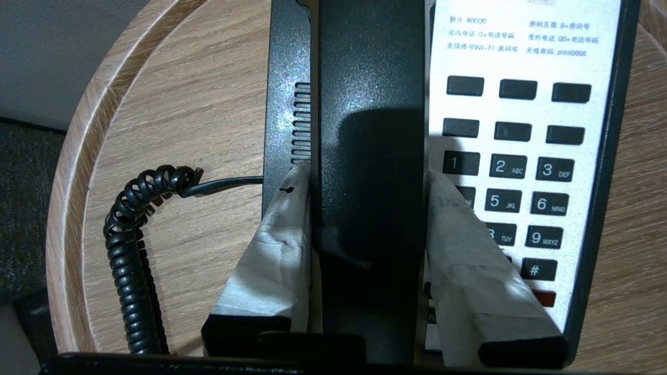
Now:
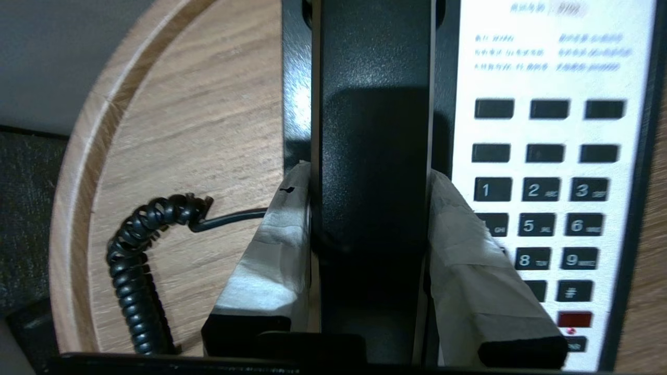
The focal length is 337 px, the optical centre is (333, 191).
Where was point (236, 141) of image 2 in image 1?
[223, 126]
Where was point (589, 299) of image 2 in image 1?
[552, 278]
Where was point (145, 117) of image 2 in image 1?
[141, 103]
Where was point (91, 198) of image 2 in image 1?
[88, 175]
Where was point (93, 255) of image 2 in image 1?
[87, 230]
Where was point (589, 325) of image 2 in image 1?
[552, 305]
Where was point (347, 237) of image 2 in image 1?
moved
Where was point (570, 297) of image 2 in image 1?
[533, 275]
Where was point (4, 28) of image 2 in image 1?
[27, 28]
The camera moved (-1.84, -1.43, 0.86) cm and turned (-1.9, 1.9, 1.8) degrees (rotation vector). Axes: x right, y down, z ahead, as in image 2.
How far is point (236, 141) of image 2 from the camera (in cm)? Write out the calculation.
Match in image 1: (223, 126)
Lens distortion: small
Without the rotation = (223, 126) rotated by (1.9, -1.9, -1.8) degrees = (207, 117)
Shift in x = 207 - 236 = -29 px
Pixels from centre = 207 - 333 = -126 px
Depth = (focal length · move right - pixels from centre · move ahead) / shift = (337 · (-1.84) - (-126) · 0.86) / (-29) = (-620.08 - (-108.36)) / (-29) = -511.72 / (-29) = 17.6 cm
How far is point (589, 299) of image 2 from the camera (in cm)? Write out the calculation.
Match in image 1: (552, 278)
Lens distortion: small
Without the rotation = (552, 278) rotated by (1.9, -1.9, -1.8) degrees = (537, 258)
Shift in x = 537 - 589 = -52 px
Pixels from centre = 537 - 333 = 204 px
Depth = (focal length · move right - pixels from centre · move ahead) / shift = (337 · (-1.84) - 204 · 0.86) / (-52) = (-620.08 - 175.44) / (-52) = -795.52 / (-52) = 15.3 cm
